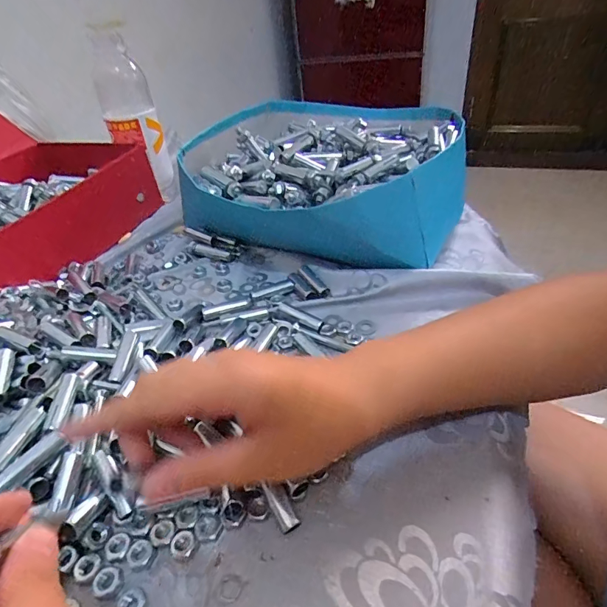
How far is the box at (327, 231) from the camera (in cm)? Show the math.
Endpoints: (178, 177), (464, 189)
Physical size ≈ 31.8 cm
Apparent size = √((464 − 178)² + (189 − 177)²) = 286 px
Focal length ≈ 420 px
Distance = focal length × physical size ÷ apparent size = 420 × 31.8 ÷ 286 = 46.7 cm
